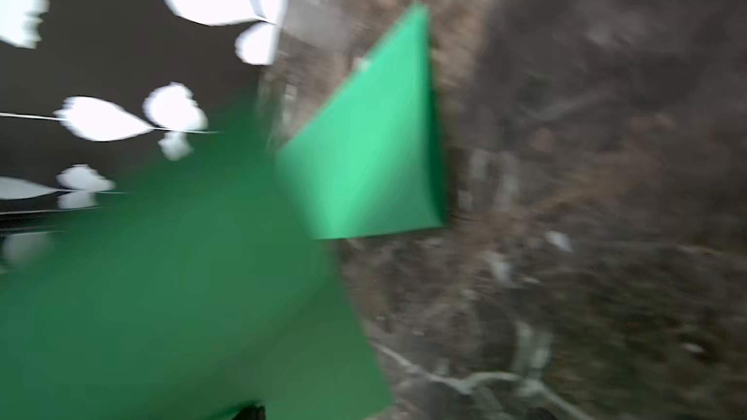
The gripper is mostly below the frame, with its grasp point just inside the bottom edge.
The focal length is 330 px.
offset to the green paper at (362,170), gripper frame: left: 0.02 m; up: 0.02 m; forward: 0.17 m
